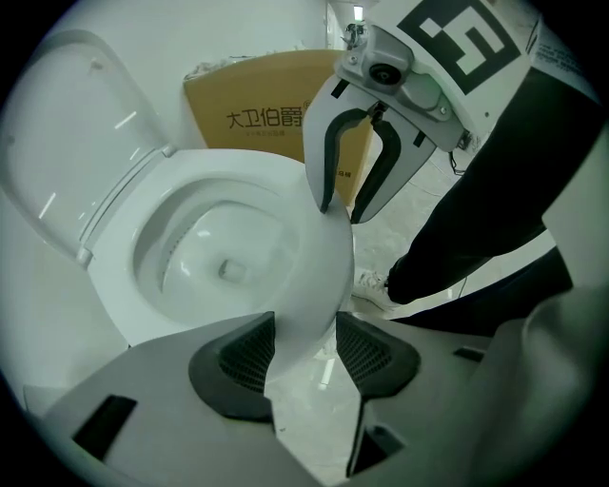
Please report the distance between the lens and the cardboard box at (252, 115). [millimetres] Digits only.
432
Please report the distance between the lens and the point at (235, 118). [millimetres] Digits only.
448
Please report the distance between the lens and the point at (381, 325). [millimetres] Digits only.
62
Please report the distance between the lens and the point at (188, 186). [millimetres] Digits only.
237
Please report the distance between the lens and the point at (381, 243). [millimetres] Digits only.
646
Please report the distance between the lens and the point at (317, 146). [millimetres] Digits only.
101
